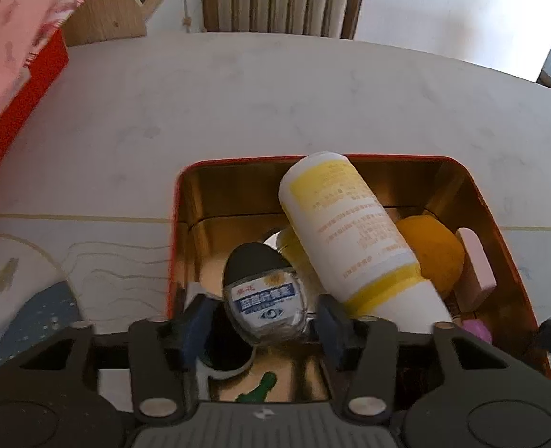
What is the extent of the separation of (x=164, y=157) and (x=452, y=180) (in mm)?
224

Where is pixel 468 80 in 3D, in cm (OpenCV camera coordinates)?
(26.3, -19.2, 40.3)

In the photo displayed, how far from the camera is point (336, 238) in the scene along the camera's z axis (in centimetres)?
15.2

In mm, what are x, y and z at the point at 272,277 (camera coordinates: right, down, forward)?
(-1, 24, 159)

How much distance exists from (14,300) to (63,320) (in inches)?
1.88

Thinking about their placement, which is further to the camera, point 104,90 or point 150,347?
point 104,90

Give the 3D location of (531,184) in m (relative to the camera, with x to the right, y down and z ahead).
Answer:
(0.264, -0.039, 0.296)

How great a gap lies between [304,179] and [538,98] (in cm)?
49.0

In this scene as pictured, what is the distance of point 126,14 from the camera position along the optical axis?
40.3 cm

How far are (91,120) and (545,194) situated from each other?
18.57 inches

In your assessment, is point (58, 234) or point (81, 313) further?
point (58, 234)

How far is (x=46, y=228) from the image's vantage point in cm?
23.5

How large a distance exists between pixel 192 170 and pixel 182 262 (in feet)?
0.173

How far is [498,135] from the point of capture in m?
0.338

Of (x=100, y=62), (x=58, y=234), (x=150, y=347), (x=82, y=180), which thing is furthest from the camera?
(x=100, y=62)

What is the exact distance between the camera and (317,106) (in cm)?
33.6

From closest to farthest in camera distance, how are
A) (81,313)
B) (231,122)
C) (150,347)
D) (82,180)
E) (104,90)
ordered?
1. (150,347)
2. (81,313)
3. (82,180)
4. (231,122)
5. (104,90)

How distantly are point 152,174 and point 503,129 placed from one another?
38.2 cm

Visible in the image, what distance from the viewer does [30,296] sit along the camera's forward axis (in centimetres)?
20.1

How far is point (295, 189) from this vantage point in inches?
6.69

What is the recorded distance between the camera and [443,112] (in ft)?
1.145

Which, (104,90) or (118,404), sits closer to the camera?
(118,404)

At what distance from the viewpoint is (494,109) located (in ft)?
1.214
